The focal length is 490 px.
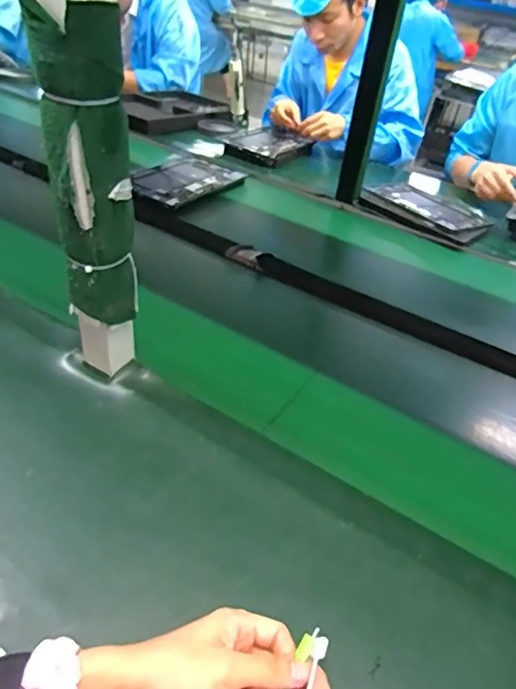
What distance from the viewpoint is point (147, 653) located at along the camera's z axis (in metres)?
0.314

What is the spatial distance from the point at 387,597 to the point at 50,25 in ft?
1.665

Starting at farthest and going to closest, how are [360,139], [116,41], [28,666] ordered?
[360,139], [116,41], [28,666]

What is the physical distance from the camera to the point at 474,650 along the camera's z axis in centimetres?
38.0

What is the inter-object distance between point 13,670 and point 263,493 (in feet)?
0.761

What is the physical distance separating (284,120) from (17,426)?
3.604ft

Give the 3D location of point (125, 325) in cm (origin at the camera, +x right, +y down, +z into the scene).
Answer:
(-14.0, -2.1, 52.6)

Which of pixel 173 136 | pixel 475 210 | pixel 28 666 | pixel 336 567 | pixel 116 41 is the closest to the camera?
pixel 28 666

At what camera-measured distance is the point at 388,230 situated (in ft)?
3.343

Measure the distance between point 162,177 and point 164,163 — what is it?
51 mm

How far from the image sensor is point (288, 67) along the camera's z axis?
57.19 inches

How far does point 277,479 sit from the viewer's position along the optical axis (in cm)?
48.4

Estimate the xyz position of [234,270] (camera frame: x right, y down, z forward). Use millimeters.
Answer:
(-38, -125, 825)

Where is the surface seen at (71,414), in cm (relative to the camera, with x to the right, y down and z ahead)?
(-19.8, 7.4, 53.2)

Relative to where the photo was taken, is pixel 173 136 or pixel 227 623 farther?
pixel 173 136

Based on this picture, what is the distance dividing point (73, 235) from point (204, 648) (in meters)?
0.346

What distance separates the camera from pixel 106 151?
408 millimetres

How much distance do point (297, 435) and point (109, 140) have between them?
0.358 metres

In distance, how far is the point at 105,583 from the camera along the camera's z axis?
412mm

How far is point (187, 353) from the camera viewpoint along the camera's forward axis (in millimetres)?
648

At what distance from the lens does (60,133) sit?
393 millimetres

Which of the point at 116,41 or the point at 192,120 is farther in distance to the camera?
the point at 192,120
